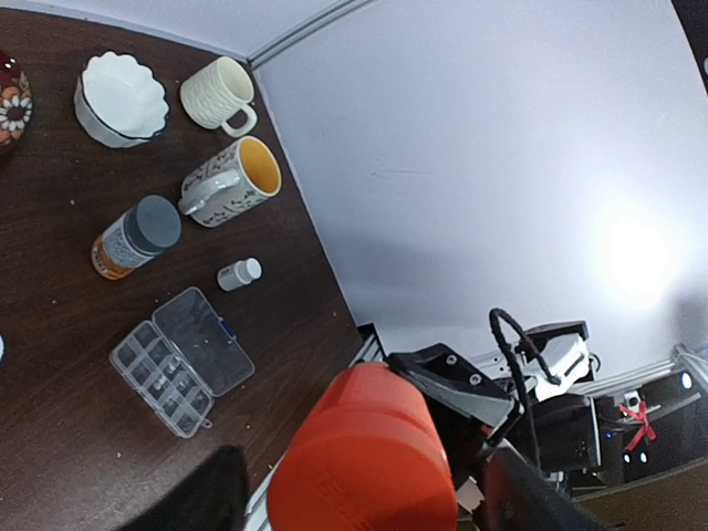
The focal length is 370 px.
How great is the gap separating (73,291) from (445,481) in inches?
14.95

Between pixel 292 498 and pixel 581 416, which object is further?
pixel 581 416

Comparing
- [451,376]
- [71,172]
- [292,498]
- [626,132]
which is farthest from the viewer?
[626,132]

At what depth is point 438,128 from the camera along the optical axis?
0.725 m

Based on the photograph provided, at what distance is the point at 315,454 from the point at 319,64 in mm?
860

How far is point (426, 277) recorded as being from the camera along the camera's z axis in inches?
32.41

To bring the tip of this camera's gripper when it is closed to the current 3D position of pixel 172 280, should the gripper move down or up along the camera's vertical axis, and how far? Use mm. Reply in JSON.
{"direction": "up", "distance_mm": 49}

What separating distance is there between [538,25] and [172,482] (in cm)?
97.5

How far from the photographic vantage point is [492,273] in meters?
0.776

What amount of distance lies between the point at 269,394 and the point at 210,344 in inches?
6.21

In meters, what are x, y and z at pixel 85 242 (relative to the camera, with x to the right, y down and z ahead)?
(-0.296, -0.036, 0.319)

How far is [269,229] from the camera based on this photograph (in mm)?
645

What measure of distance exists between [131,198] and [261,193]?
0.168 metres

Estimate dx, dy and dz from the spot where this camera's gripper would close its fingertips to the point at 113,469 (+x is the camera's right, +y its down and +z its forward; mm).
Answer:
(-245, 134, 179)

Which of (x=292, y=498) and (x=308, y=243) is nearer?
(x=292, y=498)

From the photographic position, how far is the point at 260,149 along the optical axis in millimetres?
480

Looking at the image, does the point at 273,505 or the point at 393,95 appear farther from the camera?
the point at 393,95

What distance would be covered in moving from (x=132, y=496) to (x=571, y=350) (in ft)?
1.764

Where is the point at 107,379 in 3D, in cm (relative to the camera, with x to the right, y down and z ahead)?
(-25.7, 10.3, 30.3)

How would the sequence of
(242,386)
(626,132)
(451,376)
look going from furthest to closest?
(626,132) > (242,386) > (451,376)

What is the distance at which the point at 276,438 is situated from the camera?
19.55 inches

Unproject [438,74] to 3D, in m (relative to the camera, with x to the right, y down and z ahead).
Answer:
(0.155, -0.423, 0.692)

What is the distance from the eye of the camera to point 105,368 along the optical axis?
1.001ft

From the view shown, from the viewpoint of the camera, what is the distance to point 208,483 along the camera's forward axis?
0.247 ft

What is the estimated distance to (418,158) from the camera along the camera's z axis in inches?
29.77

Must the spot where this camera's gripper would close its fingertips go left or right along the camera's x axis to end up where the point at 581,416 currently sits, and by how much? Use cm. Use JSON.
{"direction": "right", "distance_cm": 15.8}

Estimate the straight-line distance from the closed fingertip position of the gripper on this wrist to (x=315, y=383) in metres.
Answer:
0.561
